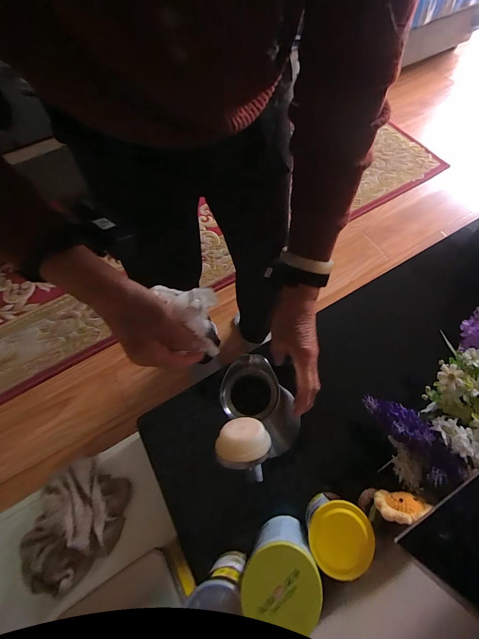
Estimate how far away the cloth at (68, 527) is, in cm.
56.5
